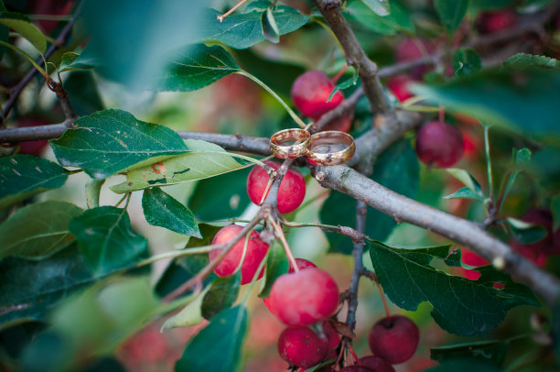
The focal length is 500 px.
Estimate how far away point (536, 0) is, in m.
0.33
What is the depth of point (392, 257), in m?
0.23
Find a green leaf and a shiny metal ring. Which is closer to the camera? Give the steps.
Green leaf: at (446, 289), depth ~ 22.3 cm
Shiny metal ring: at (327, 147), depth ~ 25.4 cm
Compare the depths: 22.3 < 25.4
Closer to the camera: green leaf
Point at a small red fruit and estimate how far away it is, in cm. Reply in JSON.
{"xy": [304, 297], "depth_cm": 18.1}
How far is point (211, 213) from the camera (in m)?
0.33
